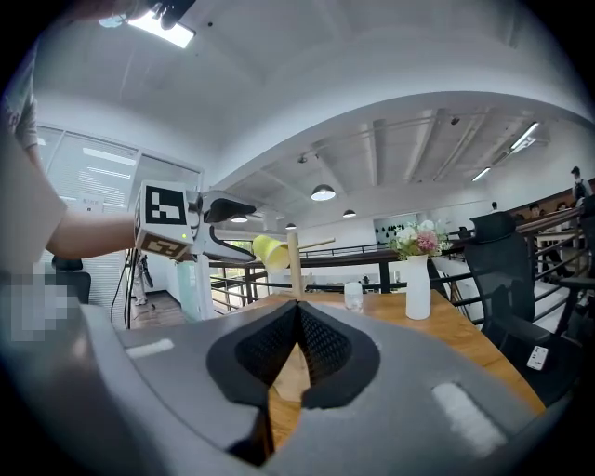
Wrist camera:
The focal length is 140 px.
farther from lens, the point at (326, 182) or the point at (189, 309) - the point at (326, 182)
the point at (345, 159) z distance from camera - 13 ft
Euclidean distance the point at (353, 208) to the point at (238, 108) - 19 ft
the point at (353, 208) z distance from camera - 20 ft
